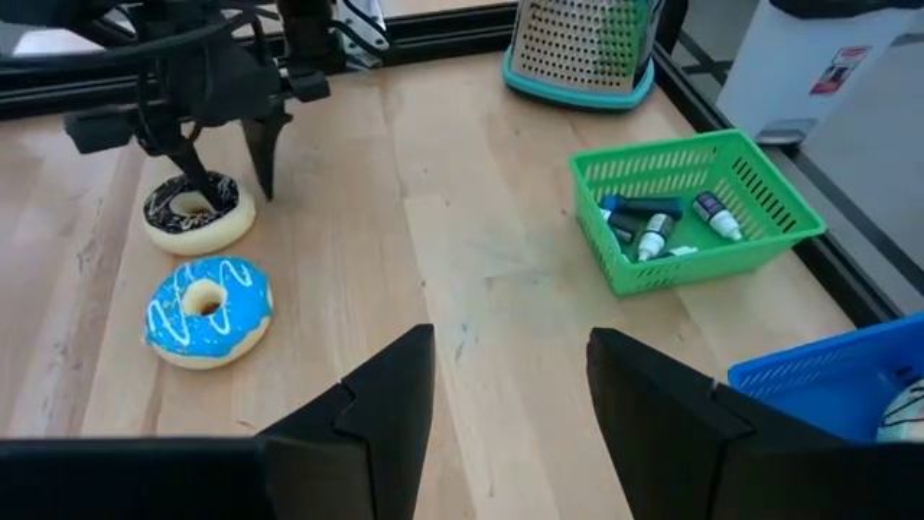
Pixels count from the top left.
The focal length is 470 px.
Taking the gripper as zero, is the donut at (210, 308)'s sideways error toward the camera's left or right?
left
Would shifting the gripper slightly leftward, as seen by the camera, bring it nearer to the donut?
yes
